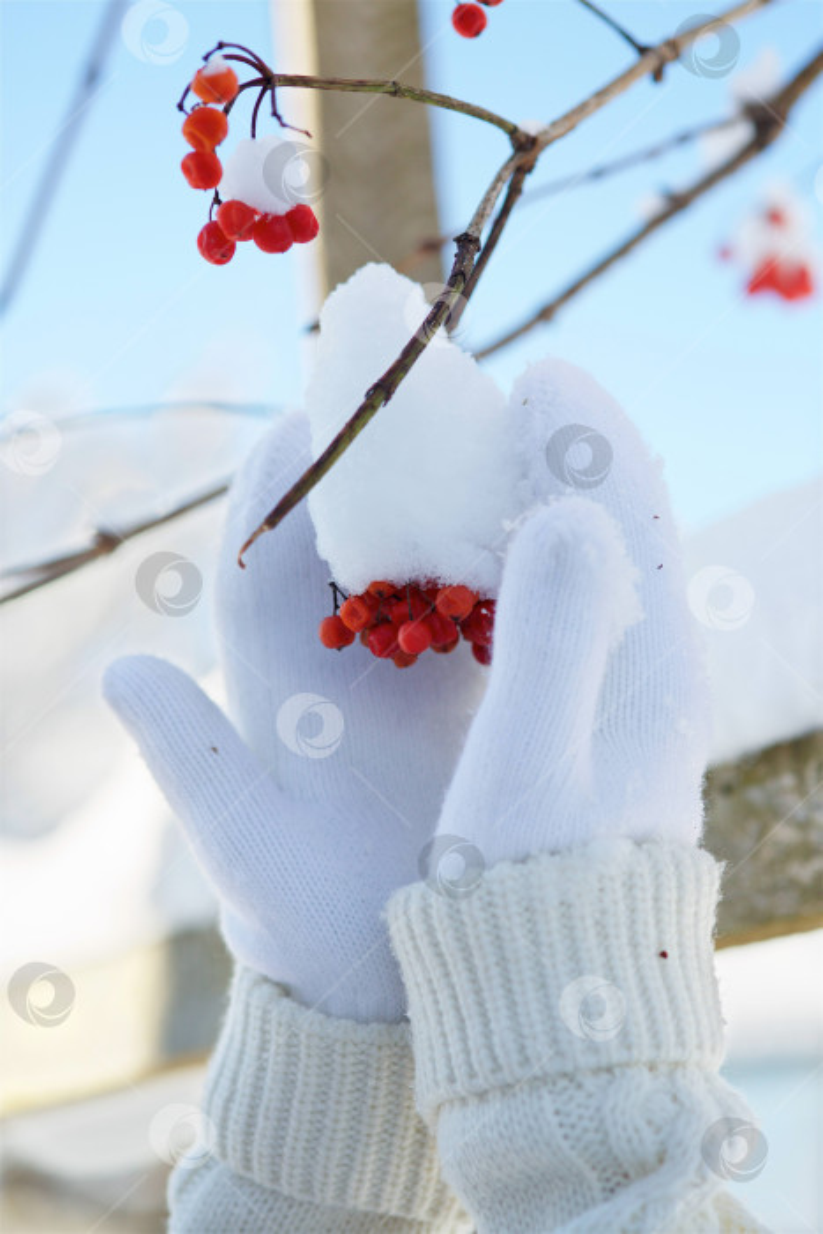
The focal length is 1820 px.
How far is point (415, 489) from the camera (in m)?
0.56
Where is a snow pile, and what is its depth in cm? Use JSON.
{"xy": [409, 448], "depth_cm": 56.1}
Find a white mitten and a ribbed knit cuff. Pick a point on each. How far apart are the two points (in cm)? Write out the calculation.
White mitten: at (302, 760), depth ≈ 64.0 cm
Ribbed knit cuff: at (561, 970), depth ≈ 53.7 cm
Difference in the image plane ≈ 9.9 cm
Depth difference = 64.0 − 53.7 = 10.3 cm
Distance = √(difference in the image plane² + depth difference²) = √(9.9² + 10.3²) = 14.3 cm
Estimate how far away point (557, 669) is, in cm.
53.8
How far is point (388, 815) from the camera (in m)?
0.64
